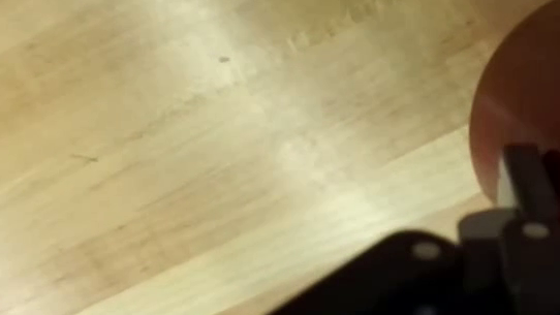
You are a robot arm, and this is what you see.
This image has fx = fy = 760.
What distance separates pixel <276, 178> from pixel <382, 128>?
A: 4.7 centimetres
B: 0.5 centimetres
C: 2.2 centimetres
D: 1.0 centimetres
A
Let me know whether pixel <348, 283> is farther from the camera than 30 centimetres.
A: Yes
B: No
B
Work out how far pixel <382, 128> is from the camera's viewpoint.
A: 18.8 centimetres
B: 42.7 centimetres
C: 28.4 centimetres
C
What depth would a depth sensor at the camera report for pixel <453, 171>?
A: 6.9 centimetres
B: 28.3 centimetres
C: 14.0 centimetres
B
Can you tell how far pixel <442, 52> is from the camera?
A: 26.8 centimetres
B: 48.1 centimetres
A
